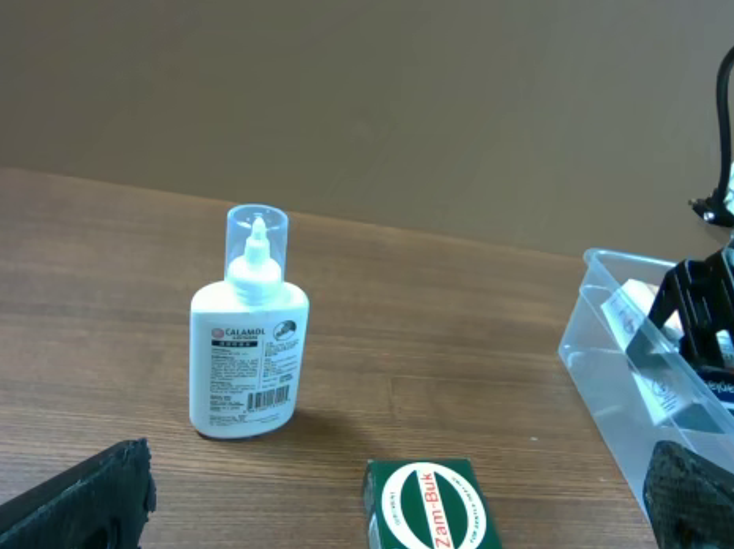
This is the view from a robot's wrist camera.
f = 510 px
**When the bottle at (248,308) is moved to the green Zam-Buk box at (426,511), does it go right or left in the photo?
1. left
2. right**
2. right

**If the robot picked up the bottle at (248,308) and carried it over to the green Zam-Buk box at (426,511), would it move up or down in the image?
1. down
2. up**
1. down

